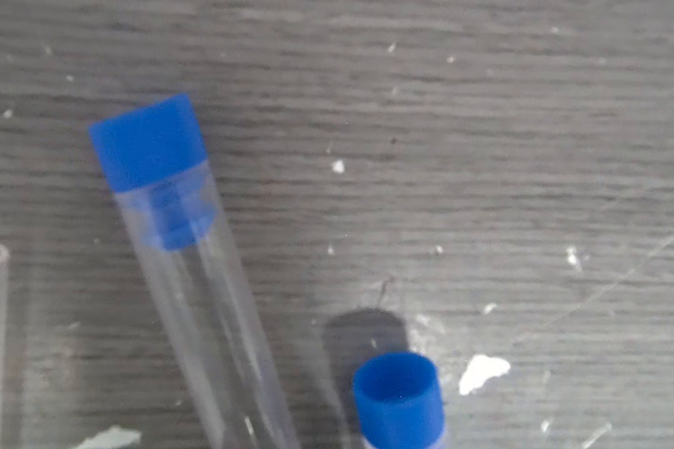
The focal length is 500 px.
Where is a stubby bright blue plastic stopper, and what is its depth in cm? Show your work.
Location: (398, 380)
Edges: (362, 430), (443, 416)
Size in pixels = √((443 − 362)² + (430 − 416)²) = 82 px
Actual size ≈ 1.4 cm
Depth = focal length × actual size / size in pixels = 500 × 1.4 / 82 = 8.5 cm
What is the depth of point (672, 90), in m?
0.09
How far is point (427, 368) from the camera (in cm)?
9.0
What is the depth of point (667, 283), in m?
0.10
